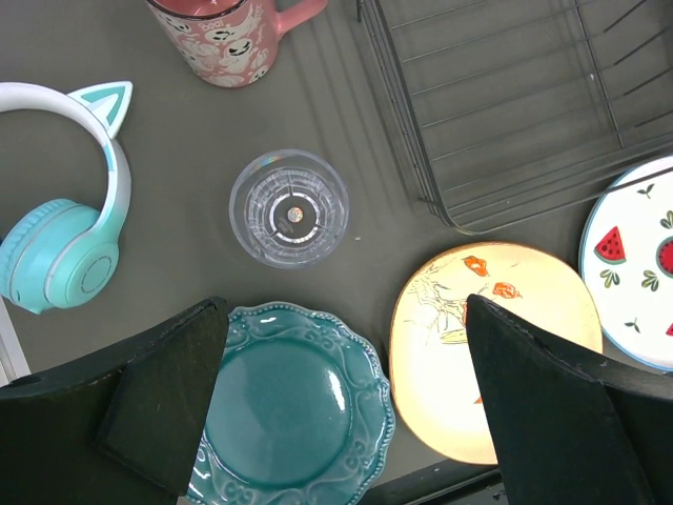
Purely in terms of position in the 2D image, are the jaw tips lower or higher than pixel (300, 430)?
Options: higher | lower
higher
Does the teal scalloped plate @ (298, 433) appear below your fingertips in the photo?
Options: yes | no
yes
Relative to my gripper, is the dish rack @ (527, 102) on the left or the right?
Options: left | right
right
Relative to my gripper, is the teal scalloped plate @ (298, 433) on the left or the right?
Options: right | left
left
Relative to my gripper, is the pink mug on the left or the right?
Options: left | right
left
